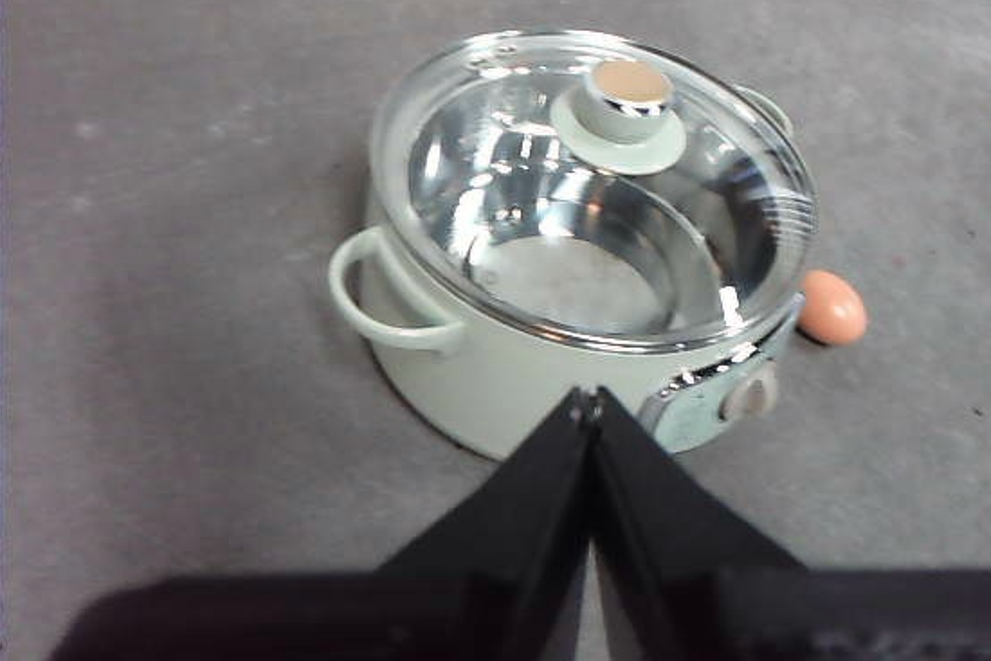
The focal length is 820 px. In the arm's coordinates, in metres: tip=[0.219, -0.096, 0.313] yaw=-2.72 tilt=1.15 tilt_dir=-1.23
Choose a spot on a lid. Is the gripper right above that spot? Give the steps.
Lid: pixel (545, 193)
Going straight down, the gripper lands: below the picture
Offset right in the picture ~ 0.017 m
Offset up in the picture ~ 0.334 m
Picture right, in the arm's axes = (cos(yaw), sin(yaw)) = (cos(-2.72), sin(-2.72)) = (-0.912, -0.409)
Picture up, in the arm's axes = (-sin(yaw), cos(yaw)) = (0.409, -0.912)
Move = offset right * picture right + offset up * picture up = 0.017 * (-0.912, -0.409) + 0.334 * (0.409, -0.912) = (0.121, -0.312) m
Target = tip + move = (0.219, -0.096) + (0.121, -0.312) = (0.340, -0.408) m
Length of the move = sqrt(0.121**2 + (-0.312)**2) = 0.335 m
Lined up (within 0.02 m)? 0.335 >= 0.02, so no
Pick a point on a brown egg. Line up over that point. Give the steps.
Brown egg: pixel (833, 319)
Going straight down, the gripper lands: below the picture
Offset right in the picture ~ 0.214 m
Offset up in the picture ~ 0.274 m
Picture right, in the arm's axes = (cos(yaw), sin(yaw)) = (cos(-2.72), sin(-2.72)) = (-0.912, -0.409)
Picture up, in the arm's axes = (-sin(yaw), cos(yaw)) = (0.409, -0.912)
Move = offset right * picture right + offset up * picture up = 0.214 * (-0.912, -0.409) + 0.274 * (0.409, -0.912) = (-0.083, -0.337) m
Target = tip + move = (0.219, -0.096) + (-0.083, -0.337) = (0.136, -0.433) m
Length of the move = sqrt((-0.083)**2 + (-0.337)**2) = 0.347 m
Lined up before moving (within 0.02 m)? 0.347 >= 0.02, so no
